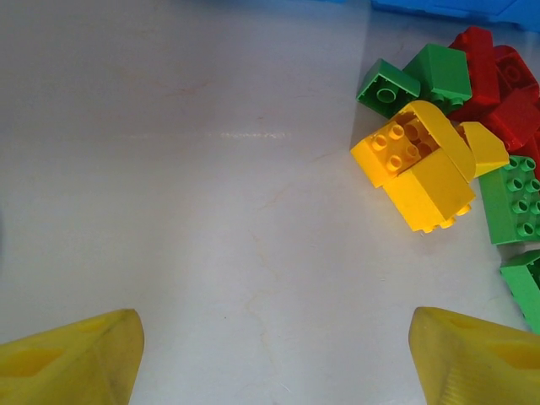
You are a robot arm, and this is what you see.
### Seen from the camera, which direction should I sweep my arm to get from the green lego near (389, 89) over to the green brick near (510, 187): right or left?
right

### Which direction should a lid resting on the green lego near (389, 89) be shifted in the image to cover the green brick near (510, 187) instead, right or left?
right

